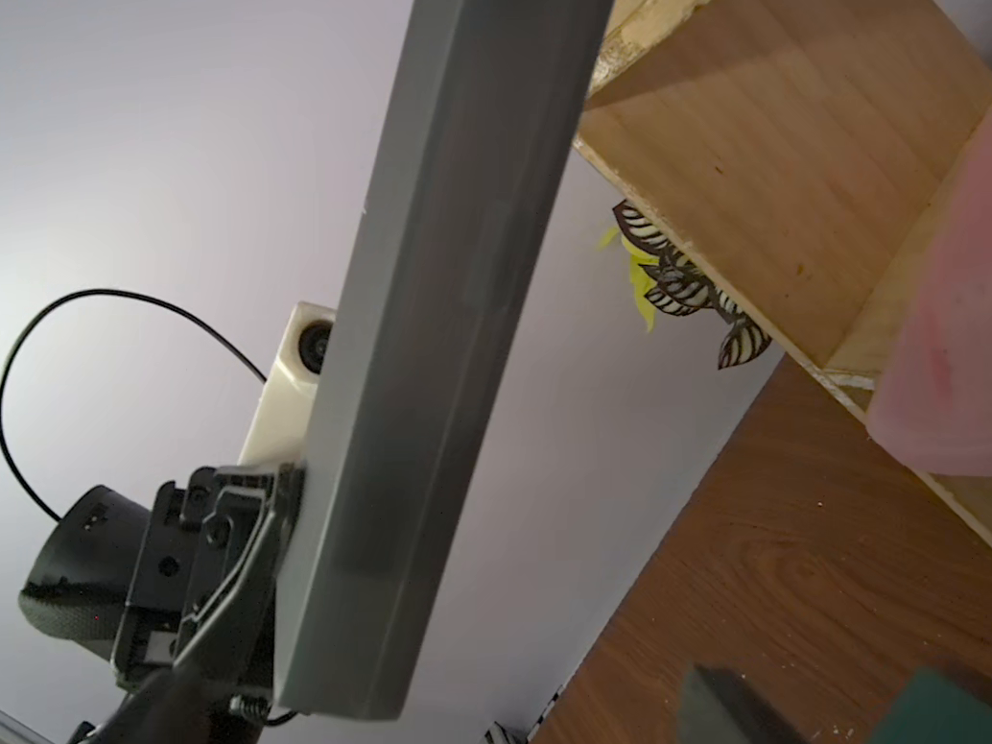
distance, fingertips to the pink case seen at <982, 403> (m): 0.268
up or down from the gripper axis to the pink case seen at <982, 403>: down
